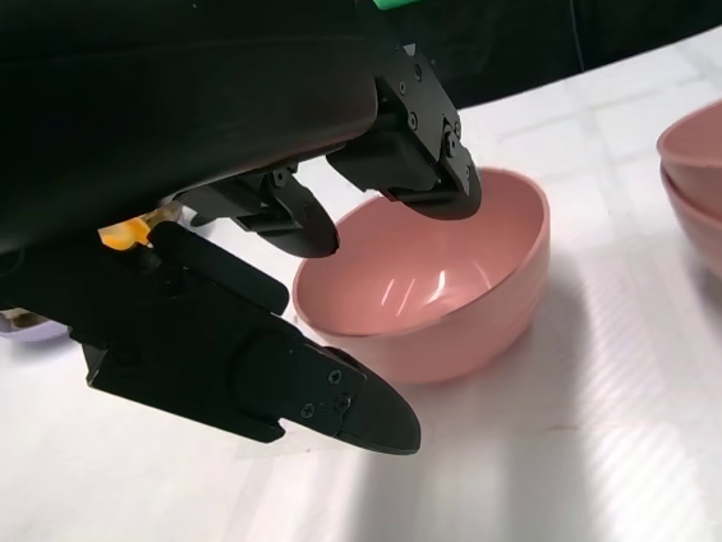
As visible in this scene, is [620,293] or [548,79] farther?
[548,79]

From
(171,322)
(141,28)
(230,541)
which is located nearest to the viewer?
(141,28)

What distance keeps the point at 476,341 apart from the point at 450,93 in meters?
0.598

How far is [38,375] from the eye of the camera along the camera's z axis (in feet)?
1.379

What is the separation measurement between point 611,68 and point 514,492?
375 mm

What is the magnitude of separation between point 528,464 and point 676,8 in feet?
2.301

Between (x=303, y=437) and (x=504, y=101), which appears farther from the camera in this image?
(x=504, y=101)

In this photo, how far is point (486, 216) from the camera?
9.69 inches

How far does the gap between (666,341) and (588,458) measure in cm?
5.8

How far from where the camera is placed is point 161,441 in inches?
11.03

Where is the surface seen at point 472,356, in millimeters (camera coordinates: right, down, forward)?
(42, 32, 188)

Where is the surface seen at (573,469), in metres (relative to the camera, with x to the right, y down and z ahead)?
(0.072, 0.067, 0.168)

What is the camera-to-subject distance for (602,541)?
0.148m

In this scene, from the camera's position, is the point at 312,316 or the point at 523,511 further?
the point at 312,316

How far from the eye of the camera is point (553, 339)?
214mm

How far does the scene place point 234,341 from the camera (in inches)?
3.82

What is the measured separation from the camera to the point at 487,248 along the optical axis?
25.3cm

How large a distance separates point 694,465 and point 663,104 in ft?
0.873

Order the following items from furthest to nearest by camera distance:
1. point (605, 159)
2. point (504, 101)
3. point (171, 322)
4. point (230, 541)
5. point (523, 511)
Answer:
point (504, 101), point (605, 159), point (230, 541), point (523, 511), point (171, 322)

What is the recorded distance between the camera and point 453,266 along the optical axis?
0.883 feet

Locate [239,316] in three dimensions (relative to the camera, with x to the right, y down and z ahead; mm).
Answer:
(-23, 9, 98)

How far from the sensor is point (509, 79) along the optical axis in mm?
695

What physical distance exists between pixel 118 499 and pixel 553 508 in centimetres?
21.1
